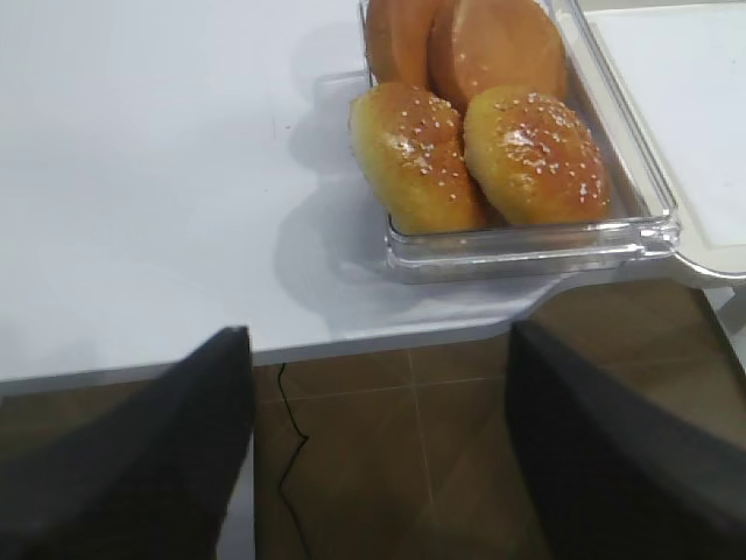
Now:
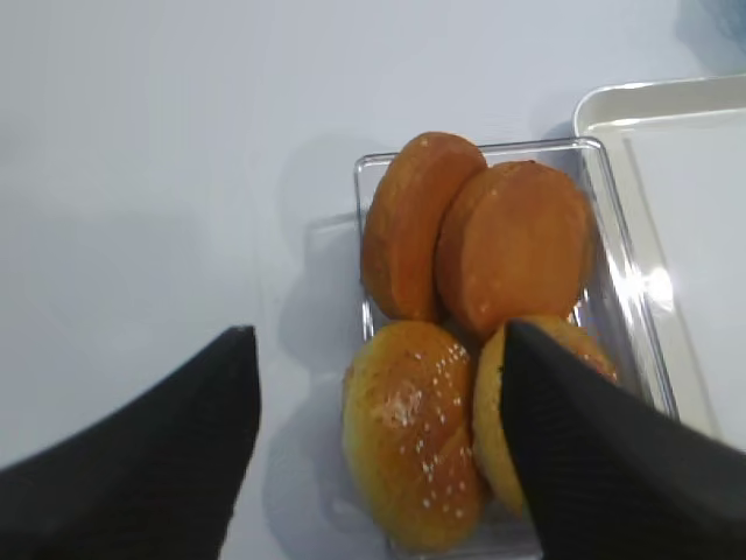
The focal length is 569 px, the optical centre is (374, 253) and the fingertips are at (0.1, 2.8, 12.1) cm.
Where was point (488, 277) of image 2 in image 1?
[477, 58]
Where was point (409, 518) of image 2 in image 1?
[409, 184]
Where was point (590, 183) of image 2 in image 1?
[561, 24]
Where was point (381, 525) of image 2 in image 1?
[383, 200]
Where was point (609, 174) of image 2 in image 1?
[581, 18]
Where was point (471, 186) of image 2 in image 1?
out of view
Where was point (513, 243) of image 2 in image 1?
[497, 36]
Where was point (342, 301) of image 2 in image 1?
[346, 128]
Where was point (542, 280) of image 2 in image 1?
[523, 77]
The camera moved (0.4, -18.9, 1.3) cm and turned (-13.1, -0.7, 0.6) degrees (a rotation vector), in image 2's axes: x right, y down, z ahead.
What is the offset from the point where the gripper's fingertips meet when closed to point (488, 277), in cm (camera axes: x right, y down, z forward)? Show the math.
In image 1: (477, 58)
Lens distortion: small
With the camera's turn undone = (477, 58) rotated by (13.1, 0.7, -0.6) degrees = (494, -105)
Disparity in y = -105 - 277 = -382 px
Pixels from centre = -105 - 253 = -358 px
Depth = (focal length · move down - pixels from centre · move ahead) / disparity = (569 · (-18.9) - (-358) · 1.3) / (-382) = (-10754.1 - (-465.4)) / (-382) = -10288.7 / (-382) = 26.9 cm
Right of the camera = (x - centre x) · depth / focal length = (488 - 374) · 26.9 / 569 = 5.4 cm
Down from the camera = (y - centre y) · depth / focal length = (277 - 253) · 26.9 / 569 = 1.1 cm
From the fingertips = (right, down, depth) - fingertips = (5.4, 1.1, 26.9) - (0.1, 2.8, 12.1) = (5.3, -1.7, 14.8) cm
Between the fingers? no
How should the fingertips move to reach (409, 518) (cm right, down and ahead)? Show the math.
In image 1: (409, 184)
Lens distortion: small
With the camera's turn undone = (409, 184) rotated by (13.1, 0.7, -0.6) degrees = (417, 45)
Disparity in y = 45 - 518 = -473 px
Pixels from centre = 45 - 253 = -208 px
Depth = (focal length · move down - pixels from centre · move ahead) / disparity = (569 · (-18.9) - (-208) · 1.3) / (-473) = (-10754.1 - (-270.4)) / (-473) = -10483.7 / (-473) = 22.2 cm
Right of the camera = (x - centre x) · depth / focal length = (409 - 374) · 22.2 / 569 = 1.4 cm
Down from the camera = (y - centre y) · depth / focal length = (518 - 253) · 22.2 / 569 = 10.3 cm
From the fingertips = (right, down, depth) - fingertips = (1.4, 10.3, 22.2) - (0.1, 2.8, 12.1) = (1.3, 7.5, 10.1) cm
Between the fingers? no
